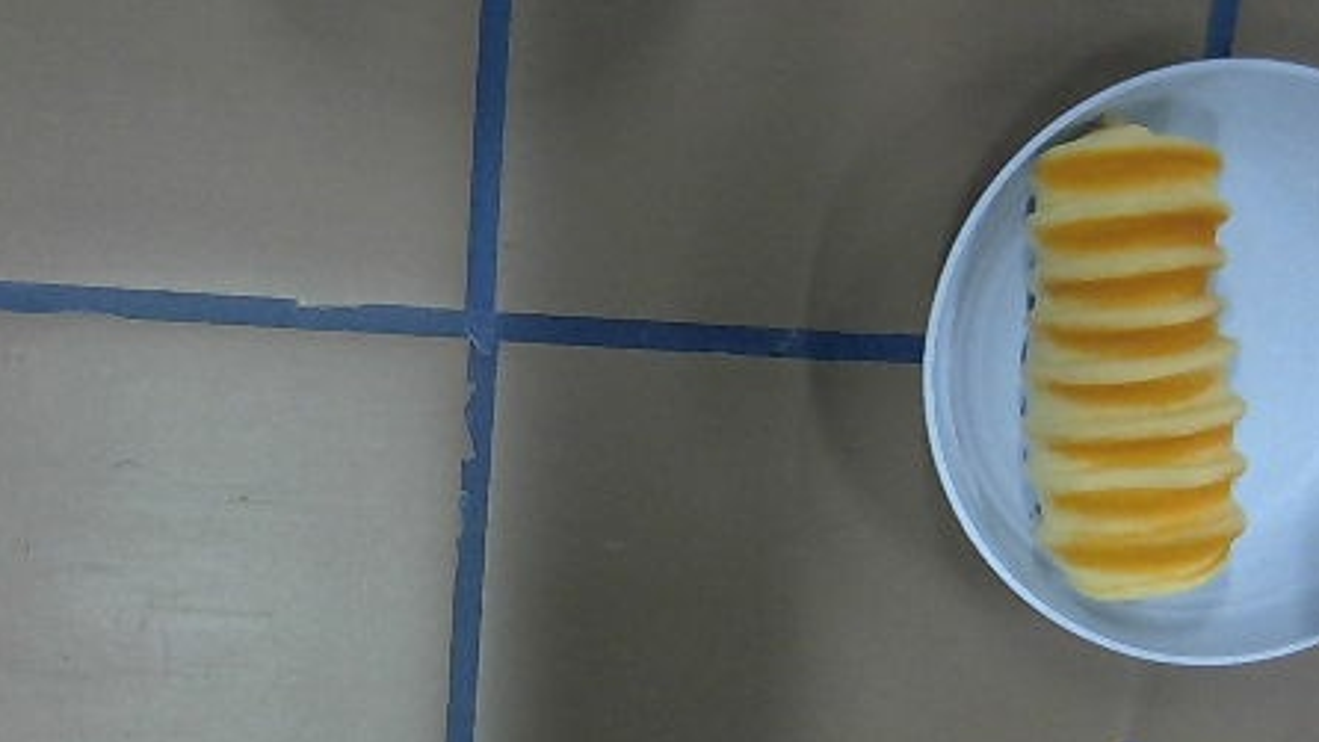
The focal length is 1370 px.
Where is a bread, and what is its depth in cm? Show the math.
Location: (1134, 412)
Edge pixels: (1134, 125), (1134, 598)
Span in the image = 598 − 125 = 473 px
Real span ≈ 15.3 cm
Depth = focal length × real span / span in the image = 1370 × 15.3 / 473 = 44.3 cm
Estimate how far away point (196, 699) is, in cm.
48.0
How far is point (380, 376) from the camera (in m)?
0.47
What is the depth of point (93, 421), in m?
0.47
